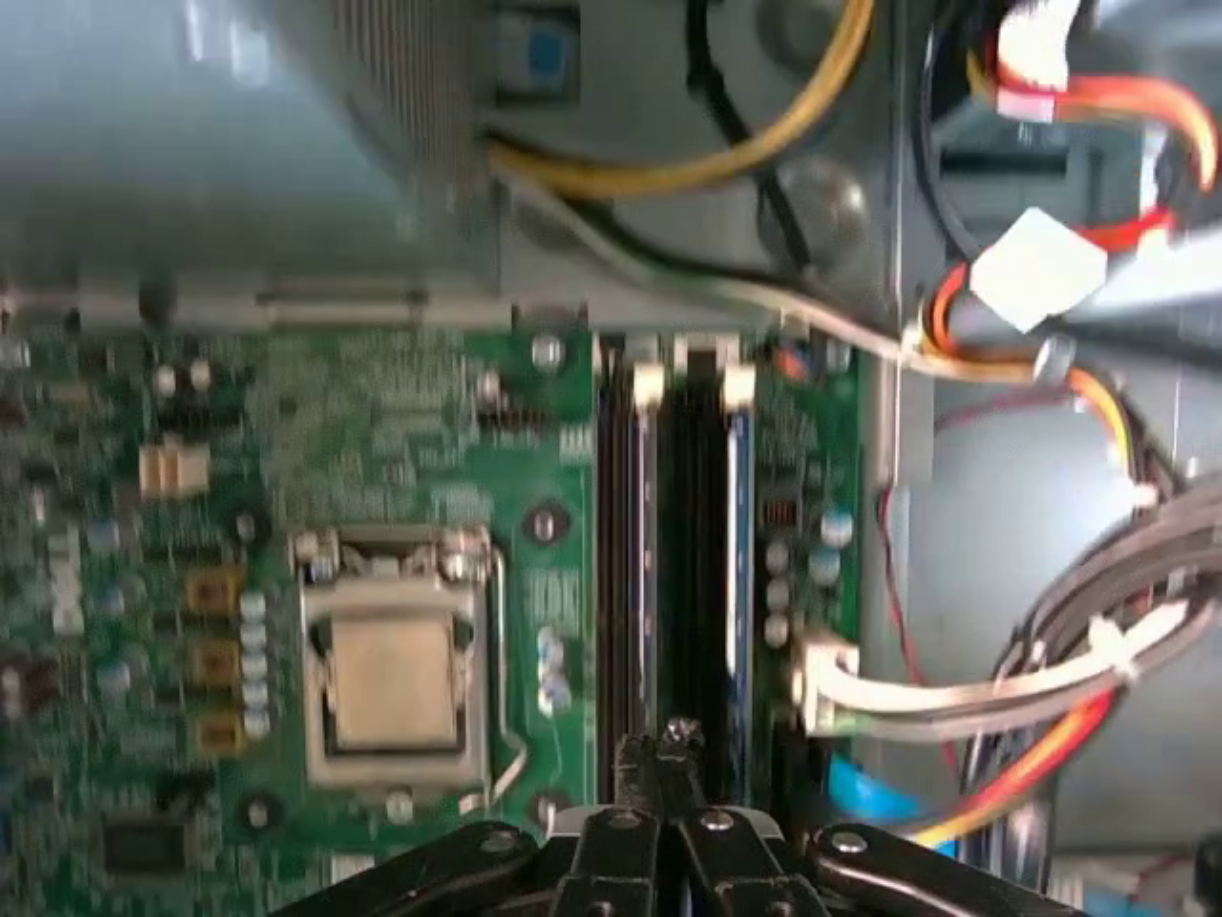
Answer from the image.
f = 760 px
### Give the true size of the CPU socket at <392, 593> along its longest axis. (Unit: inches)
2.6 inches

